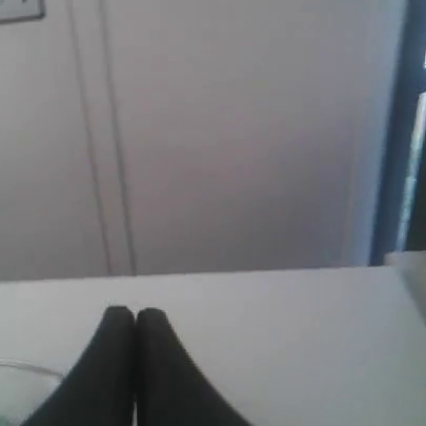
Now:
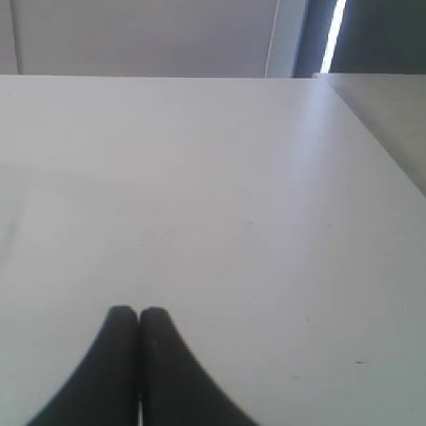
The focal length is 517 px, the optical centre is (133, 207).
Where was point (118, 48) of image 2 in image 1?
[217, 214]
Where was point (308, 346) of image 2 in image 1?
out of view
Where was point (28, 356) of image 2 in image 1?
out of view
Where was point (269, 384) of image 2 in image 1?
out of view
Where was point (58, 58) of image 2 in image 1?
[167, 226]
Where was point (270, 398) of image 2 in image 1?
out of view
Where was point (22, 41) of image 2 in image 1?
[137, 217]
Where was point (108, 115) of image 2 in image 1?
[220, 324]
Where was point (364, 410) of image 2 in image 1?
out of view
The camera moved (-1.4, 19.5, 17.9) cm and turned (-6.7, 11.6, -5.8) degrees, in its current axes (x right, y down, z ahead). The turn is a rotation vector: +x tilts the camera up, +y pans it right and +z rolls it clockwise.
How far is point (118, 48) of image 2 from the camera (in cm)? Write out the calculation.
Match in image 1: (217, 214)
Lens distortion: small
Corrected for the turn = (217, 214) rotated by (6.7, -11.6, 5.8) degrees = (114, 157)
Shift in y = 157 - 48 = 109 px
Pixels from centre = 157 - 207 = -50 px
Depth = (focal length * move down - pixels from centre * move ahead) / shift = (517 * 19.5 - (-50) * 17.9) / 109 = (10081.5 - (-895)) / 109 = 10976.5 / 109 = 100.7 cm
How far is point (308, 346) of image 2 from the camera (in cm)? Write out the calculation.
Match in image 1: out of view, so can't triangulate
Depth by eye ~ 32.6 cm
